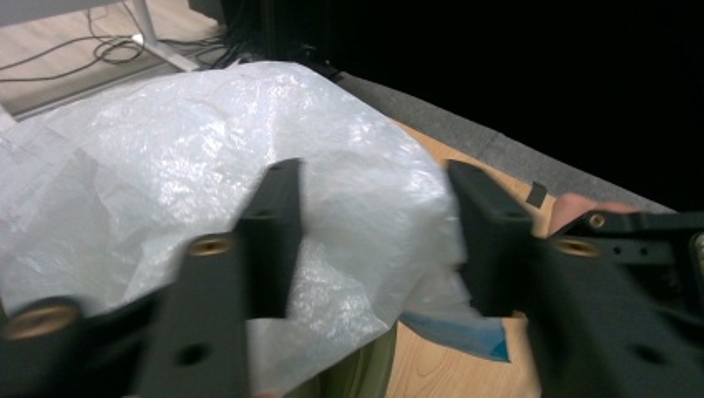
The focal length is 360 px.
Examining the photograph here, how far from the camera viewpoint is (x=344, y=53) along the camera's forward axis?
1.534m

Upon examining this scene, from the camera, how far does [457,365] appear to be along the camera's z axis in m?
0.337

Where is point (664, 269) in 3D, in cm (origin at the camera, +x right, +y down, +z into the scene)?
(11.9, 2.7, 13.4)

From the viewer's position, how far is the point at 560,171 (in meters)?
1.286

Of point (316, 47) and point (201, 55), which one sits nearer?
point (316, 47)

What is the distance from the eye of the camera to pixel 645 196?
1.172 meters

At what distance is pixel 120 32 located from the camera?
6.443 ft

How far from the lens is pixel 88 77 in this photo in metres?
1.663

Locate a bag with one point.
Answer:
[465, 332]

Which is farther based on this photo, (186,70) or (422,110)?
(186,70)

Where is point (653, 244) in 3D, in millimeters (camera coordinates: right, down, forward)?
(118, 18, 138)

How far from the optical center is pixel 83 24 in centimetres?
199.3

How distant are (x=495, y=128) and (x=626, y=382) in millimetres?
1397

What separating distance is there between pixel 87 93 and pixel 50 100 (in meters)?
0.136

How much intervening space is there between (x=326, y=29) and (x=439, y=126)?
63.1cm

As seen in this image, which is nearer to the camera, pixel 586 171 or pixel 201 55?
pixel 586 171

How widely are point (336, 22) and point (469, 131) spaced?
69.6cm

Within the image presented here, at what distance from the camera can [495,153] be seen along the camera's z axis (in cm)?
133.9
